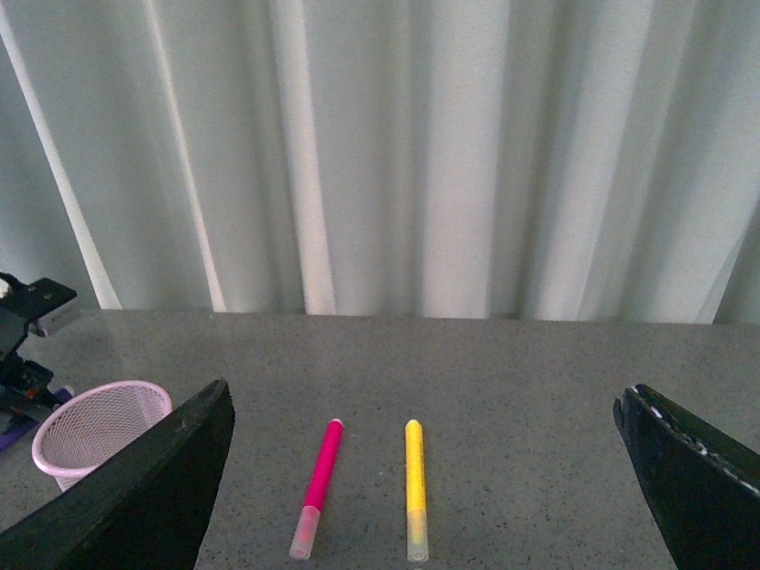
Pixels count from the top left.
**Question:** Along the gripper's forward direction, how far do the fingertips have left to the cup? [centimeters]
**Answer:** Around 17.1 cm.

**Question:** Give the two-axis move, ignoring depth, that centers the gripper on the cup. [centimeters]
**Answer:** Left 21.7 cm; down 19.1 cm.

